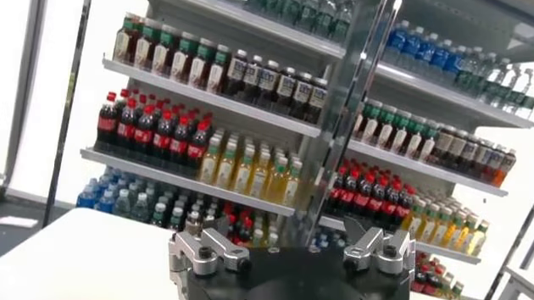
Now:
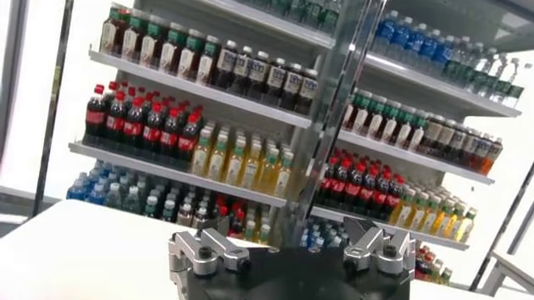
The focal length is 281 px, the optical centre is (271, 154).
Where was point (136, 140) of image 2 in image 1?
[146, 147]
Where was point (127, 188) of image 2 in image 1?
[136, 195]
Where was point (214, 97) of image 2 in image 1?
[223, 105]
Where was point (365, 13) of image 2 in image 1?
[377, 23]
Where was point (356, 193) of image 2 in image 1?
[365, 204]
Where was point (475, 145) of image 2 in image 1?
[487, 156]
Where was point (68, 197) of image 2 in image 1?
[78, 203]
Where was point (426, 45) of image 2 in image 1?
[438, 55]
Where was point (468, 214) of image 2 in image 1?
[480, 227]
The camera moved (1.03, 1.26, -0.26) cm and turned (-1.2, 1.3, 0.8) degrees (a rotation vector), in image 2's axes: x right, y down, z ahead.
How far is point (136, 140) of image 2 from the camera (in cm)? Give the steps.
Match in image 1: (146, 147)
Lens distortion: small
Corrected for the turn = (146, 147) rotated by (1.2, -1.3, -0.8) degrees = (138, 143)
Disparity in y = 143 - 140 = 3 px, too small to triangulate
Depth by eye ≈ 109.9 cm
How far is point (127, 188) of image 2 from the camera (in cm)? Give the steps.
Match in image 1: (136, 195)
Lens distortion: small
Corrected for the turn = (136, 195) rotated by (1.2, -1.3, -0.8) degrees = (129, 191)
Disparity in y = 191 - 188 = 3 px, too small to triangulate
Depth by eye ≈ 116.4 cm
